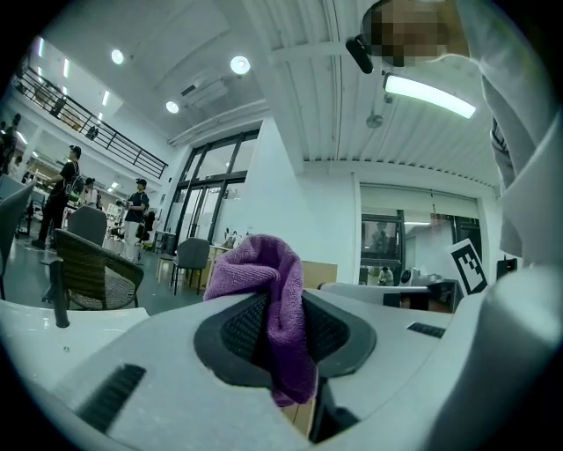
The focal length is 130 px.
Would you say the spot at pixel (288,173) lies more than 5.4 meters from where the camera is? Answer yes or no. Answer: No.
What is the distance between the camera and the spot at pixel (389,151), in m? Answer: 1.767 meters.
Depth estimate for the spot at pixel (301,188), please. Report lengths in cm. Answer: 251.6 centimeters.
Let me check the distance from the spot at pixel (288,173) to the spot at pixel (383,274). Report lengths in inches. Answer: 105.5 inches.
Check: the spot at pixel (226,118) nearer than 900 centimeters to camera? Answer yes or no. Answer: Yes.
